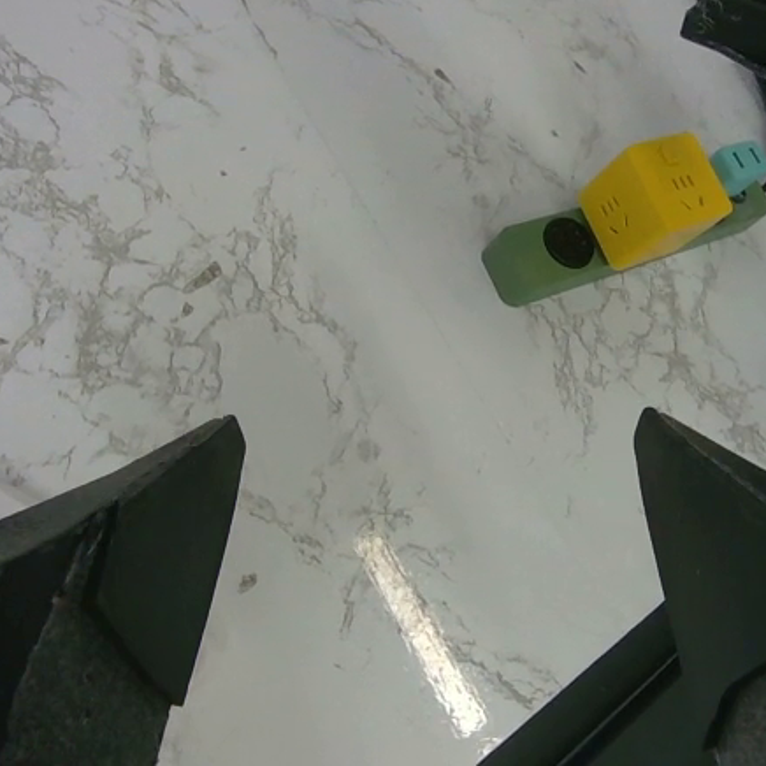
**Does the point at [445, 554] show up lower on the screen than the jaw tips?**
yes

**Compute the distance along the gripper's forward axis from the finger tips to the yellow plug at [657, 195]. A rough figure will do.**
10 inches

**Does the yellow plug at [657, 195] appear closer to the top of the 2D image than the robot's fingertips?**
yes

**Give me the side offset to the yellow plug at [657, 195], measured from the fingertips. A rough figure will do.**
right 5 inches

